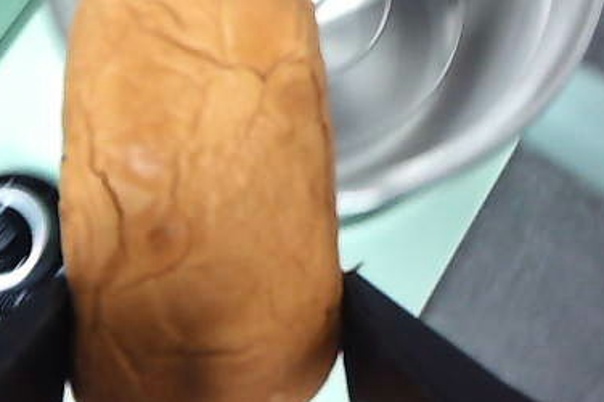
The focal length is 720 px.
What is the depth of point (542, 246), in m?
0.315
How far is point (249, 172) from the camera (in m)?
0.107
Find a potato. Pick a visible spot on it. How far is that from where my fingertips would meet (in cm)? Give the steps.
Where the fingertips would meet: at (208, 298), depth ≈ 12.3 cm
Potato: at (204, 184), depth ≈ 10.5 cm
Forward = object depth - fingertip depth = 10.5 - 12.3 = -1.8 cm
Right of the fingertips ≈ -0.1 cm
Down from the fingertips ≈ -2.1 cm
Total distance = sqrt(forward^2 + right^2 + down^2) = sqrt((-1.8)^2 + (-0.1)^2 + (-2.1)^2) = 2.8 cm
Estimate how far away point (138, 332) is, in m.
0.105
